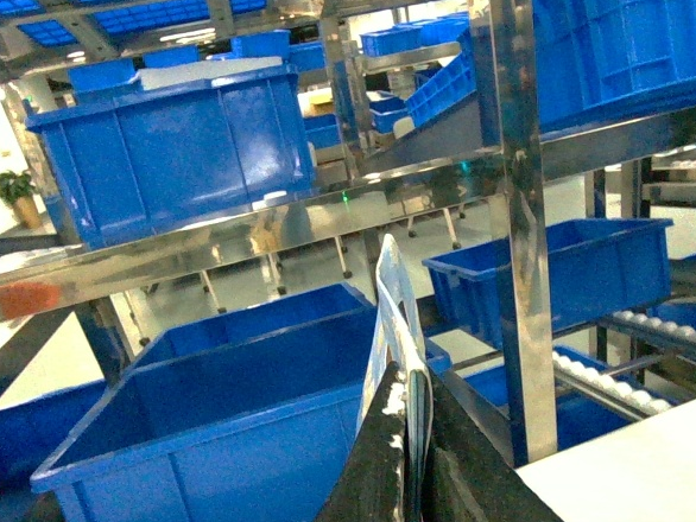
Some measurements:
does the camera sit more than 50 inches from the spot at pixel <646, 286>
(A) Yes (B) No
=> (B) No
i need the depth for the spot at pixel <504, 17>
(A) 15 inches (B) 28 inches
=> (A) 15 inches
The spot at pixel <539, 294> vs the spot at pixel <160, 23>, which is nearer the lens?
(A) the spot at pixel <539, 294> (B) the spot at pixel <160, 23>
=> (A) the spot at pixel <539, 294>
Need depth of the spot at pixel <356, 100> from the camera.
(A) 74 inches (B) 40 inches
=> (B) 40 inches
How far into the scene is the spot at pixel <270, 152>, counting from the camera?
(A) 17 inches (B) 10 inches (C) 27 inches
=> (C) 27 inches
What distance is the spot at pixel <147, 101> from the camera at?
(A) 51 inches (B) 25 inches
=> (B) 25 inches
Find the distance between the spot at pixel <504, 17> and the spot at pixel <539, 294>.
(A) 21 inches (B) 10 inches (C) 91 inches (D) 44 inches
=> (B) 10 inches
